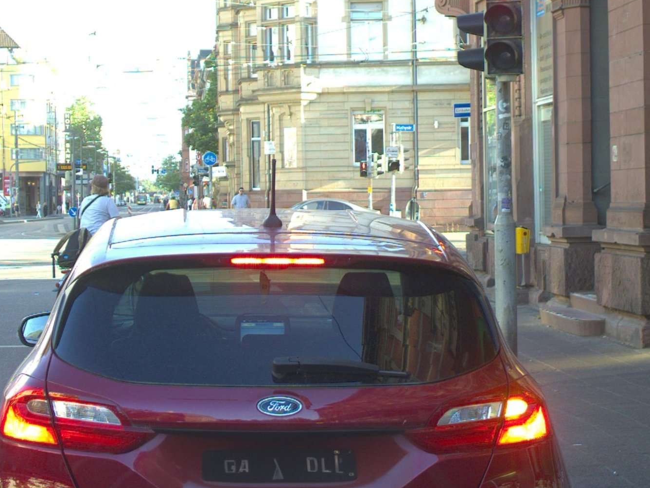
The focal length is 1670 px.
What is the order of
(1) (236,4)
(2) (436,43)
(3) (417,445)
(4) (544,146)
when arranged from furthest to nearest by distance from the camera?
(1) (236,4), (2) (436,43), (4) (544,146), (3) (417,445)

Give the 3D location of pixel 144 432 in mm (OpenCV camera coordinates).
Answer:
(-456, 475, 4210)

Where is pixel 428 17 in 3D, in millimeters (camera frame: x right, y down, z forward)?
(3876, -8426, 62425)

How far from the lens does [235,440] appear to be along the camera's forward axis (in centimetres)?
421

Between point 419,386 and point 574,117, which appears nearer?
point 419,386

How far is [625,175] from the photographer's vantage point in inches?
616

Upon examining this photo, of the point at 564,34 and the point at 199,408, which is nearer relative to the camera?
the point at 199,408

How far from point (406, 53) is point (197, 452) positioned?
58.9 metres

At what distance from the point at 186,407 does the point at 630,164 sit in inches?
466

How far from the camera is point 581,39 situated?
1755cm

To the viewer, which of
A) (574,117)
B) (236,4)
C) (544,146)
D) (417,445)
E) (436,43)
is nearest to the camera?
(417,445)

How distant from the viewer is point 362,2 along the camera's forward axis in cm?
6269

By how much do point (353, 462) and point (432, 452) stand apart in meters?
0.21

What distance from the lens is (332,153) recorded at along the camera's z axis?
62.9 meters

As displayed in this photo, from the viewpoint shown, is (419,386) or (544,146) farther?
(544,146)

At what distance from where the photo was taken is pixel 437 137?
2463 inches

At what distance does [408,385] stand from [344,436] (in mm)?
207

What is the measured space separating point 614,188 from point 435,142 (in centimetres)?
4524

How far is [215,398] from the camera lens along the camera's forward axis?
13.9 feet

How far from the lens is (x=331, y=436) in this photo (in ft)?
14.0

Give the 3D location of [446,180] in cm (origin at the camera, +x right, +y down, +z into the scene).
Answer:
(453, -238, 6261)

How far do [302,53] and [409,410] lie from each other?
5925cm

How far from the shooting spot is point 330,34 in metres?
62.7
